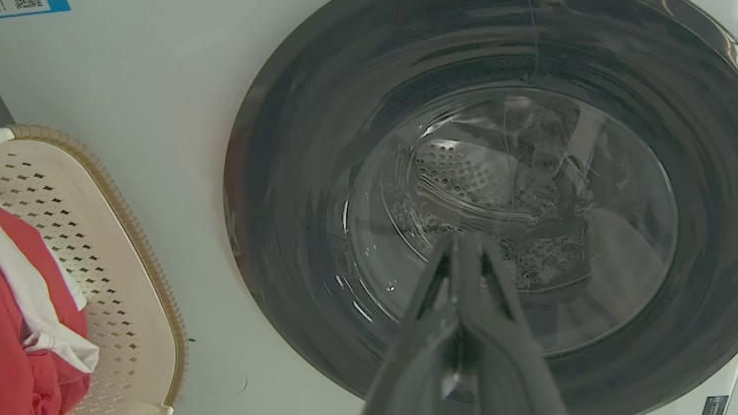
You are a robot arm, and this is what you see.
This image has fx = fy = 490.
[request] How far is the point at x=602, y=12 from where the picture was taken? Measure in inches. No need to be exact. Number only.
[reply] 11
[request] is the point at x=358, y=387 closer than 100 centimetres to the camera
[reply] Yes.
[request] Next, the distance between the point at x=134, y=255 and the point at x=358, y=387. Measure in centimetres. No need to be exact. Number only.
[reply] 25
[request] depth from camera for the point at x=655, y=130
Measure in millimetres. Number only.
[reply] 324
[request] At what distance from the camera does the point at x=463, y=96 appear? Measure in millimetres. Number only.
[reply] 362
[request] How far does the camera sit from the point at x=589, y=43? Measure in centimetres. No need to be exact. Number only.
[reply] 30
